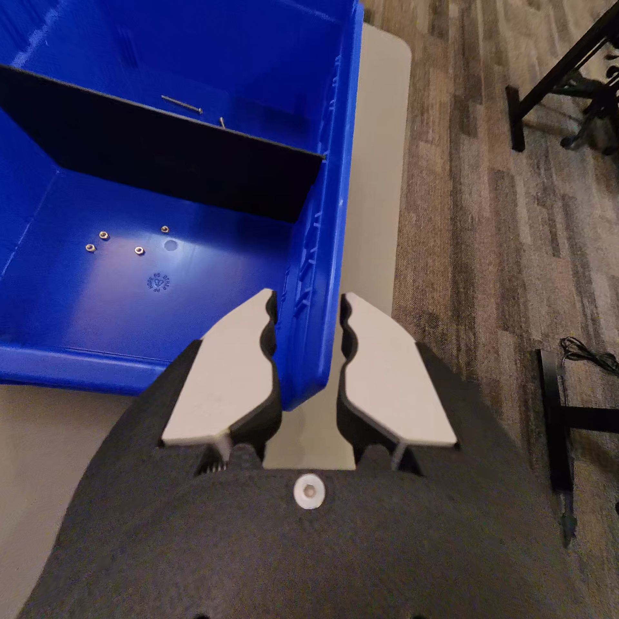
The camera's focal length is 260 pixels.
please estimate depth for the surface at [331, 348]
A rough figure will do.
11 cm
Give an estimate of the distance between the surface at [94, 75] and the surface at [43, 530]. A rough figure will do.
32 cm
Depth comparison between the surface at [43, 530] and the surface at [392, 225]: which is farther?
the surface at [392, 225]
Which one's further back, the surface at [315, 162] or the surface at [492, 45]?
the surface at [492, 45]
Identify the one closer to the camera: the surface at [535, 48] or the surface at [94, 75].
the surface at [94, 75]
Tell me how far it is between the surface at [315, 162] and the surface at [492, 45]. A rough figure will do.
287 cm
